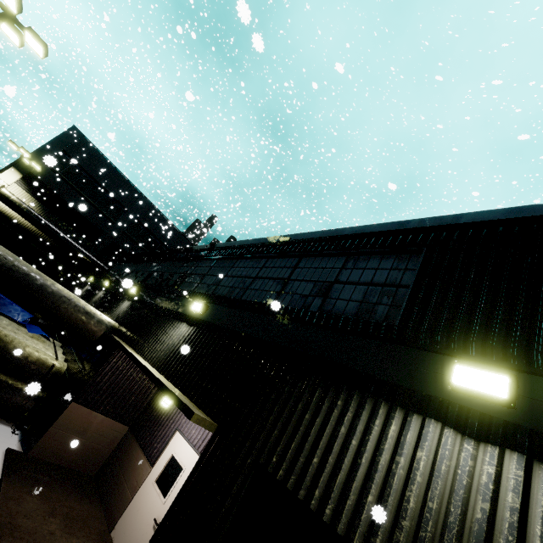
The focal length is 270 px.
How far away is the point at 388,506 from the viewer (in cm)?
242

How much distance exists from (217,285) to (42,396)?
697cm

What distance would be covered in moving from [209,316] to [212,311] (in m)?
0.13

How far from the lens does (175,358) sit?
622 cm

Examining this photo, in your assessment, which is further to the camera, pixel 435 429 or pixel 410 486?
pixel 435 429

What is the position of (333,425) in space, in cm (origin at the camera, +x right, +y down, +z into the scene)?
(72, 180, 318)

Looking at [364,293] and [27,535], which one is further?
[27,535]

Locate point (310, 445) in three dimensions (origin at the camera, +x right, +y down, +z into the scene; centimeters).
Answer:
(46, 203, 317)

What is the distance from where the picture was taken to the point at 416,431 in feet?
8.79

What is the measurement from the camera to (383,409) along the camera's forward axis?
2.98 m

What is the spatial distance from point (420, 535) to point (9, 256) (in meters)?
11.1

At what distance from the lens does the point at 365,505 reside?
252cm

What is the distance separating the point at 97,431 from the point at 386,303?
30.5 feet

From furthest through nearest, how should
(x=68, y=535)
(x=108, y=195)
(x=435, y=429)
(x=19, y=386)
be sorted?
(x=108, y=195)
(x=19, y=386)
(x=68, y=535)
(x=435, y=429)

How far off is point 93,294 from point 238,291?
14.3m

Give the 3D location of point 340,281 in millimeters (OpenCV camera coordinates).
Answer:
(1271, 179, 4992)

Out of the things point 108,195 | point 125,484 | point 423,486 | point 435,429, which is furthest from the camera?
point 108,195

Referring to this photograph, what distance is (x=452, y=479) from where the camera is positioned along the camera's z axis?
2303 millimetres

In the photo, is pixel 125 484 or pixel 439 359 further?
pixel 125 484

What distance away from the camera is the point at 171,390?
460cm

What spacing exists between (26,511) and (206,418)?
517cm

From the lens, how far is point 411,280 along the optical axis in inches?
162

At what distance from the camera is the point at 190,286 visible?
9.05m
